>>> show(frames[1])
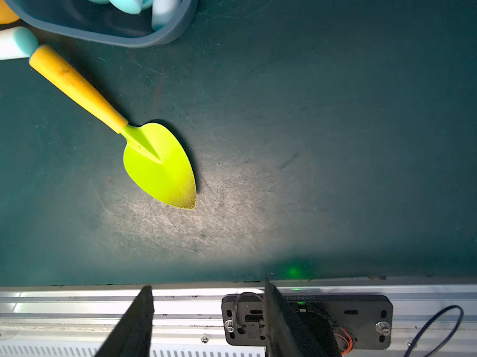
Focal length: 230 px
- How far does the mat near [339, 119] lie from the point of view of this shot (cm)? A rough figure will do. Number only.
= 25
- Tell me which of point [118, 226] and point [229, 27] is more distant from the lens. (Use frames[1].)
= point [118, 226]
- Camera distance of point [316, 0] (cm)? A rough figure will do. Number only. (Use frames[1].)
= 22
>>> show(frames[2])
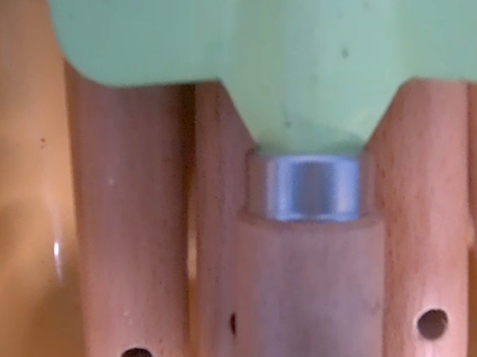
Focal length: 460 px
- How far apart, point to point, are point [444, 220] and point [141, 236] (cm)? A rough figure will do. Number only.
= 6
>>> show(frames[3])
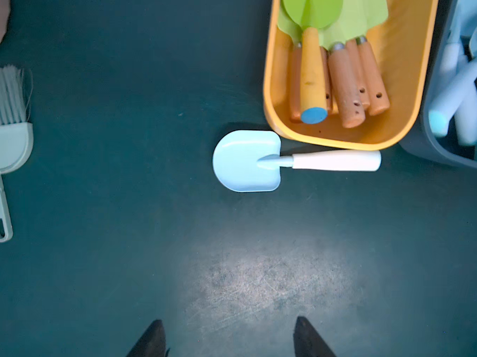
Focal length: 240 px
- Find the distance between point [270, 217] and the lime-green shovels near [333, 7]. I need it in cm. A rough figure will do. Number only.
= 24
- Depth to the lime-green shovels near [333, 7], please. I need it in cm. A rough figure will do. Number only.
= 27
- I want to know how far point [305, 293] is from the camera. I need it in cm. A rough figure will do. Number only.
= 33
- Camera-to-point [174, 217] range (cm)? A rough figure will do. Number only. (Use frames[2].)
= 10
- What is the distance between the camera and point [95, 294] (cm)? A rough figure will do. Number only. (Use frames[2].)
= 10
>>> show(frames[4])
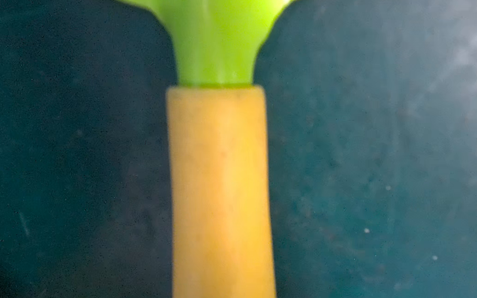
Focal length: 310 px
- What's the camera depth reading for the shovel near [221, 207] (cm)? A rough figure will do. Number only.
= 6
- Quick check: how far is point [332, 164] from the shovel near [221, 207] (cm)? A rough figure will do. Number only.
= 3
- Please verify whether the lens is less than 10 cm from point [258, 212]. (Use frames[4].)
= yes
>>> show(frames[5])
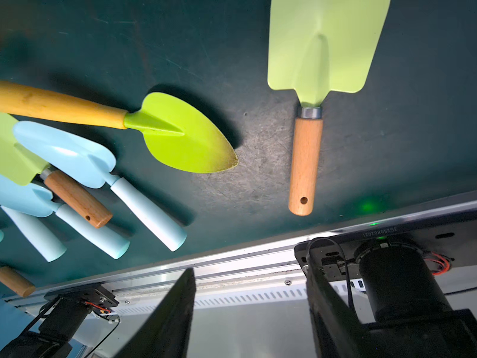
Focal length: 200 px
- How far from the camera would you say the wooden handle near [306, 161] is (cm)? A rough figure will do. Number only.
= 17
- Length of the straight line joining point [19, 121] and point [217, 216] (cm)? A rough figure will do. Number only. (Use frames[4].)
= 6
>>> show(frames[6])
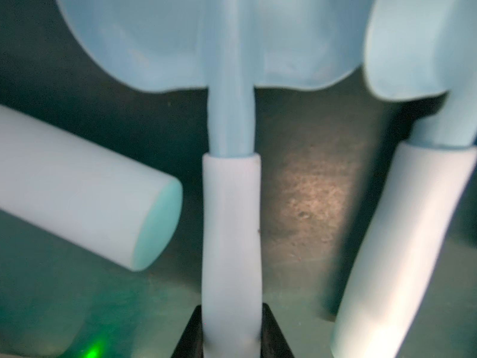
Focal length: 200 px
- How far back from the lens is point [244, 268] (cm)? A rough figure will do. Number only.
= 7
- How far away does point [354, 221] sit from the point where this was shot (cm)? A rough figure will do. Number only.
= 8
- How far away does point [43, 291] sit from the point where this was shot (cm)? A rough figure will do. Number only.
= 10
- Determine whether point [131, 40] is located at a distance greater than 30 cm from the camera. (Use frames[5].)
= no
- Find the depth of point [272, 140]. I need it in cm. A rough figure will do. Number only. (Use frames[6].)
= 7
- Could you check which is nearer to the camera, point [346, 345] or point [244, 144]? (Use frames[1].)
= point [244, 144]
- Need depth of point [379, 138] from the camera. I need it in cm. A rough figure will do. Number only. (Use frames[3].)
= 27
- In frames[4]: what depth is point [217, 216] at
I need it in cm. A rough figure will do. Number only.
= 6
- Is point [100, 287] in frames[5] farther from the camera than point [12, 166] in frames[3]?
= yes
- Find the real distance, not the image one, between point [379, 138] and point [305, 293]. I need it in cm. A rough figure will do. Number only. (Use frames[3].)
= 21
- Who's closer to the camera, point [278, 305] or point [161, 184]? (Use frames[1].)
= point [278, 305]
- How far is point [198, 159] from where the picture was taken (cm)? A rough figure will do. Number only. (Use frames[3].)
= 31
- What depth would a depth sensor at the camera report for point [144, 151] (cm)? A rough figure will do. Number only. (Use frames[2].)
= 10
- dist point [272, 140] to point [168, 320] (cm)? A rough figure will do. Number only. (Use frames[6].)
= 12
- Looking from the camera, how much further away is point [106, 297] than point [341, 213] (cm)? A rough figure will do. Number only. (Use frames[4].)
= 3
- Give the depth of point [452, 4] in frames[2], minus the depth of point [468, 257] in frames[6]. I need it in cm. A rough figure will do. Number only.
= -3
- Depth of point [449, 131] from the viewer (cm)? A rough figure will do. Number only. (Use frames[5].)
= 16
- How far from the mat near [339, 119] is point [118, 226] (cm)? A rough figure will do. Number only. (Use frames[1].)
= 28
